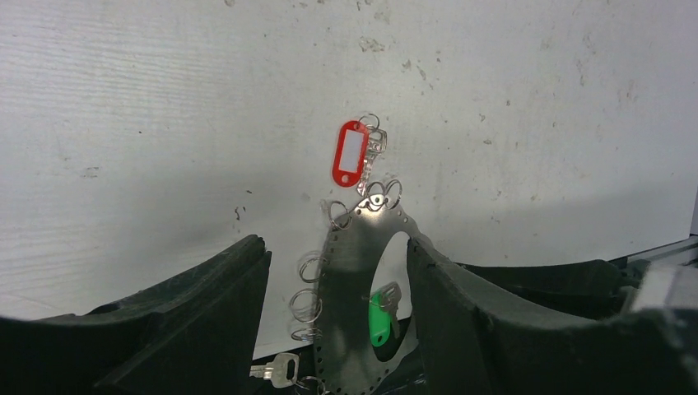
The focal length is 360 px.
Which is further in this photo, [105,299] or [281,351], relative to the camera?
[281,351]

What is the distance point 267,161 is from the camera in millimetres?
238

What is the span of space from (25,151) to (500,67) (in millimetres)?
353

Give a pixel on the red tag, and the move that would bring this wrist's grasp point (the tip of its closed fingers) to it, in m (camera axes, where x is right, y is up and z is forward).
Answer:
(351,153), offset (0.009, 0.053, 0.115)

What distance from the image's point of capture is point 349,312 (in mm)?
288

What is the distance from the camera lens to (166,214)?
8.42 inches

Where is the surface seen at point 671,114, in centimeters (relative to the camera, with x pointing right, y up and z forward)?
(45.9, 12.3, 49.8)

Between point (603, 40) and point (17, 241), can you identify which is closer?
point (17, 241)

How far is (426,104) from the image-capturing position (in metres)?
0.293

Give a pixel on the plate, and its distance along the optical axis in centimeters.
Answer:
(354, 271), 28.4 centimeters

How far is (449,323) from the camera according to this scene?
85mm

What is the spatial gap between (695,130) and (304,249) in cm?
64.8

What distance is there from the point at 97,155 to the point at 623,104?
0.544m

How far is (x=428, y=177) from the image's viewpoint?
1.004ft

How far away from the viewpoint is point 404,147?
28.9cm

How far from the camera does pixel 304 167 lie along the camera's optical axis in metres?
0.251

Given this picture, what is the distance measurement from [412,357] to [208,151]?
254mm

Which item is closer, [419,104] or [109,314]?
[109,314]

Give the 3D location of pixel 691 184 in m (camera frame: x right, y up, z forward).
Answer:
(0.554, 0.028, 0.566)
